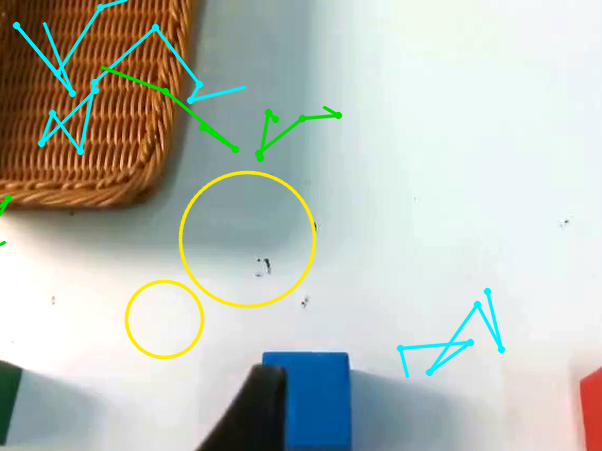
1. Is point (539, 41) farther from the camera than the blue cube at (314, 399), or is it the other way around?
Point (539, 41).
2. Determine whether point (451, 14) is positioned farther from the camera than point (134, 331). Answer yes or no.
Yes.
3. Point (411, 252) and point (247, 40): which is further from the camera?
Point (247, 40).
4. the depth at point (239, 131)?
Approximately 49.0 cm.
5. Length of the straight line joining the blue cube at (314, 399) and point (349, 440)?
Approximately 2.8 cm.
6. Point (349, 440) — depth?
Approximately 34.1 cm.
